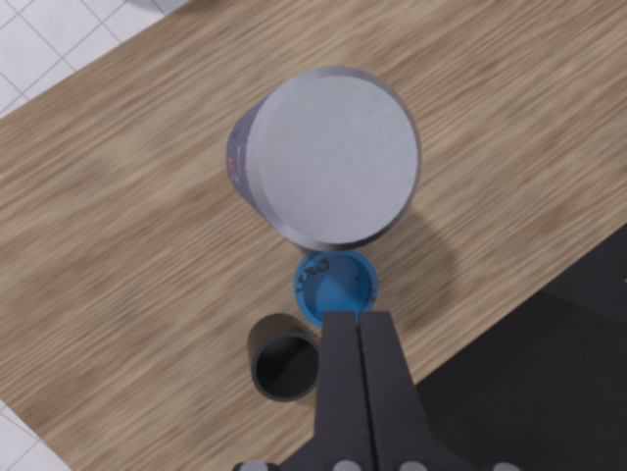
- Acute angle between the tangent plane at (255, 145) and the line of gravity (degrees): 46°
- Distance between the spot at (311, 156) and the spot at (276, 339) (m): 0.132 meters
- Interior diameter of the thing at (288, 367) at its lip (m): 0.037 meters
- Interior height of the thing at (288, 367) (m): 0.033 meters
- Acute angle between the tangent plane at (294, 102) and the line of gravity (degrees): 90°
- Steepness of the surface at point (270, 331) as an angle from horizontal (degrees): 89°
